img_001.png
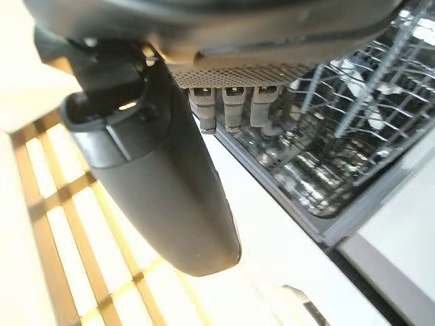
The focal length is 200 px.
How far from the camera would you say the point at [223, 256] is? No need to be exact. 0.09 m.
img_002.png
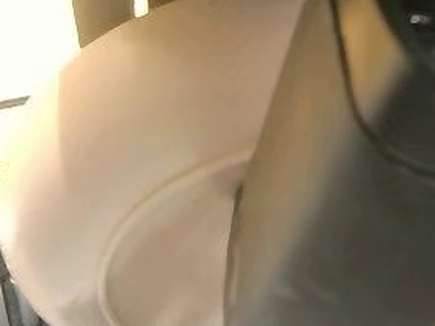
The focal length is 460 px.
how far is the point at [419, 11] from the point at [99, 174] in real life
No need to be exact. 0.07 m.
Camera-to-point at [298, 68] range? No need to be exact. 0.06 m.
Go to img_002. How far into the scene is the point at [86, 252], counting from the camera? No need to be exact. 0.10 m.
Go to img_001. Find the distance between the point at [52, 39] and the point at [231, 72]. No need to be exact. 0.05 m.
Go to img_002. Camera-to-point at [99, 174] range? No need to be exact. 0.10 m.
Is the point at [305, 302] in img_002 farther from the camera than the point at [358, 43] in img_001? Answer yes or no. Yes.
